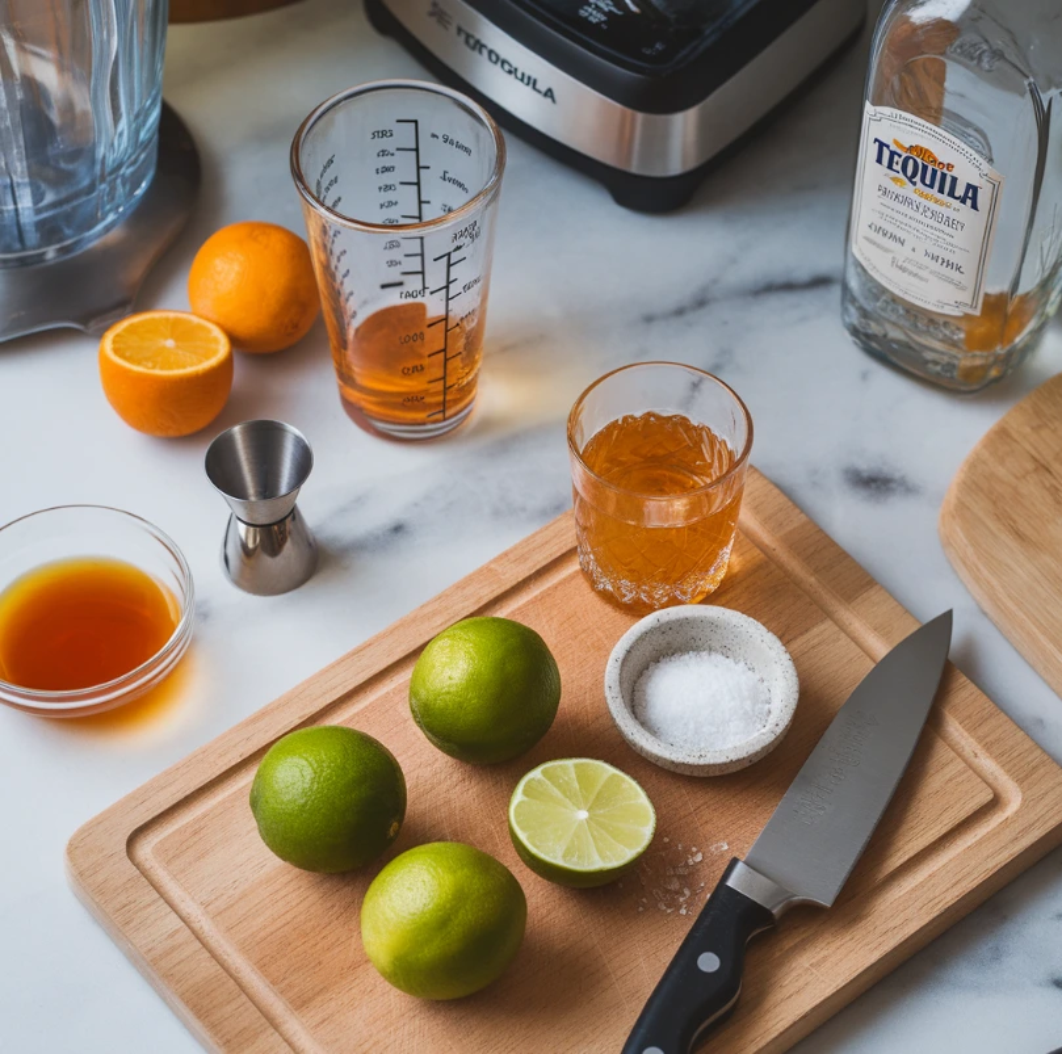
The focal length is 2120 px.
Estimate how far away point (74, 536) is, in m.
0.868
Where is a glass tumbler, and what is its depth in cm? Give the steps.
Position in the image: (402, 248)
Edges: (394, 80), (412, 437)
Apparent size = sqrt((412 - 394)**2 + (437 - 80)**2) = 357 px
Actual size ~ 15.0 cm
Distance from the camera = focal length * actual size / apparent size = 2120 * 15.0 / 357 = 89.1 cm
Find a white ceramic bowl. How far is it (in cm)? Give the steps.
Position in the image: (701, 638)
Edges: (605, 667), (798, 696)
Apparent size = sqrt((798 - 605)**2 + (696 - 667)**2) = 195 px
Actual size ~ 7.6 cm
Distance from the camera = focal length * actual size / apparent size = 2120 * 7.6 / 195 = 82.6 cm
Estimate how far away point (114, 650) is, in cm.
83.8
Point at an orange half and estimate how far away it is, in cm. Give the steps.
Position in the image: (166, 372)
Edges: (100, 353), (230, 389)
Apparent size = sqrt((230 - 100)**2 + (389 - 353)**2) = 135 px
Actual size ~ 5.7 cm
Distance from the camera = focal length * actual size / apparent size = 2120 * 5.7 / 135 = 89.5 cm
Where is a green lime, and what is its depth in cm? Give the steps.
Position in the image: (443, 920)
Edges: (365, 945), (523, 894)
Apparent size = sqrt((523 - 365)**2 + (945 - 894)**2) = 166 px
Actual size ~ 5.8 cm
Distance from the camera = focal length * actual size / apparent size = 2120 * 5.8 / 166 = 74.1 cm
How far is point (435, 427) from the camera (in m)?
0.920
